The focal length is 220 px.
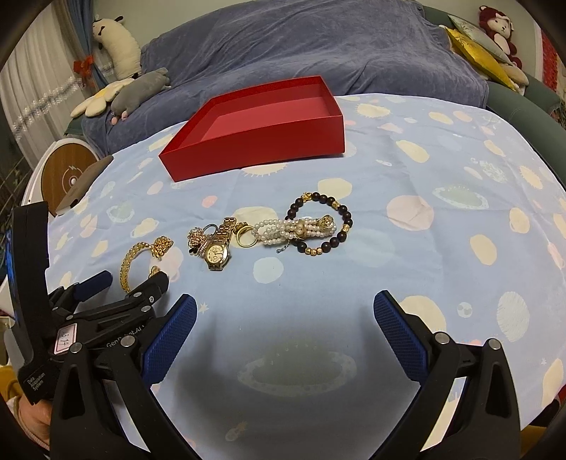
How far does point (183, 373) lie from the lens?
0.122 metres

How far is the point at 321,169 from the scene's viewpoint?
238 mm

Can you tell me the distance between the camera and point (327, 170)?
0.771 ft

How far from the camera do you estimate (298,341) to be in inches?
5.12

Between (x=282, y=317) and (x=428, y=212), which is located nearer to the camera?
(x=282, y=317)

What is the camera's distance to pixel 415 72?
0.609m

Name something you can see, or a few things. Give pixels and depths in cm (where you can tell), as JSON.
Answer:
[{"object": "blue blanket", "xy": [318, 46], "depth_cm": 83.8}, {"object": "watch", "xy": [217, 253], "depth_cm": 17.9}, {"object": "gold cushion", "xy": [478, 57]}, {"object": "pearl bracelet", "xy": [283, 228]}]

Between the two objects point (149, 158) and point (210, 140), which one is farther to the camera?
point (149, 158)

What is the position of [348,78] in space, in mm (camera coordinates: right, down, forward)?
(259, -598, 678)

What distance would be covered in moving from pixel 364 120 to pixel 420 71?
0.742 meters

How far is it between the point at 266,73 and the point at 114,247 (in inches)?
33.22

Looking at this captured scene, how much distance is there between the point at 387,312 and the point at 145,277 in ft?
0.690

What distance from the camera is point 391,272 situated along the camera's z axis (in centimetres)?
14.7

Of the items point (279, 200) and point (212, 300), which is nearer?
point (212, 300)

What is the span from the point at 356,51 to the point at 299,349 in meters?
1.210

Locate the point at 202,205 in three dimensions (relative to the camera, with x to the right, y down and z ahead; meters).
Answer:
(-0.091, -0.028, 0.235)

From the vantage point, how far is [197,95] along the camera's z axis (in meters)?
0.784

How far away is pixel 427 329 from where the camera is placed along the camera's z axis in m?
0.069
